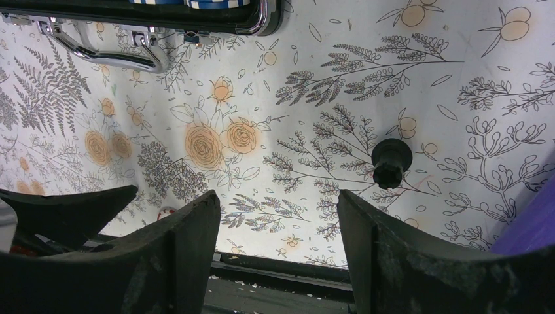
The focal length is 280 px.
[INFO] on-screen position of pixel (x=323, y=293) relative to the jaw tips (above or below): below
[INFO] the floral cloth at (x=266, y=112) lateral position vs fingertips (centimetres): left by 0.9
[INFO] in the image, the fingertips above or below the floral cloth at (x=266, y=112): below
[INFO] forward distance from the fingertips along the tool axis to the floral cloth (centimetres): 7.9
